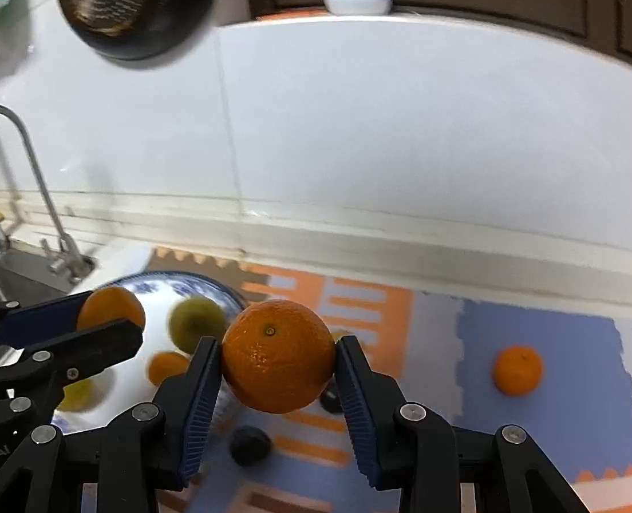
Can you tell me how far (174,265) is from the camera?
1.224 ft

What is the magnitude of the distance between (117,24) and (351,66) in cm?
22.4

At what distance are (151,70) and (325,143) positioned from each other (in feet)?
0.663

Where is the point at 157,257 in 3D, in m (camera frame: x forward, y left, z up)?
(0.389, 0.187, -0.001)

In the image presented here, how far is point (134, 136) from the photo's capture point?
14.18 inches

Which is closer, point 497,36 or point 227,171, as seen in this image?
point 497,36

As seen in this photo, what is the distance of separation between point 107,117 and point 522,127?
44.9 centimetres

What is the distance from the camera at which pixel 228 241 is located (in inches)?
15.59

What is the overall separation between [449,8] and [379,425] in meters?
0.358

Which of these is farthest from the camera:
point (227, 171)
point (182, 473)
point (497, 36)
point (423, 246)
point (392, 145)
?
point (227, 171)

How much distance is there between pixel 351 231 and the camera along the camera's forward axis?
0.354 meters

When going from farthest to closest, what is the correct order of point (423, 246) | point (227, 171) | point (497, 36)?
point (227, 171) → point (423, 246) → point (497, 36)

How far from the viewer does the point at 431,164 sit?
11.88 inches

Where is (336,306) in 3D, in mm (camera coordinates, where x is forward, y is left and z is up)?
(324, -20, -46)

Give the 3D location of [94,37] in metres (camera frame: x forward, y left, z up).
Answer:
(0.256, 0.220, 0.227)

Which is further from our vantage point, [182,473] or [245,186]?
[245,186]

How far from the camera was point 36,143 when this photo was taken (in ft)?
1.337

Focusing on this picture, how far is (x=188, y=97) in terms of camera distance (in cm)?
31.8

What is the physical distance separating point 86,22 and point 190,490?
16.70 inches

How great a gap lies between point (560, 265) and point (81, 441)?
39.1cm

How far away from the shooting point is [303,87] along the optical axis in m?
0.288

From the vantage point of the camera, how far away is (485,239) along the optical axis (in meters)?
0.321

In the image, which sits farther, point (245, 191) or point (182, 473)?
point (245, 191)
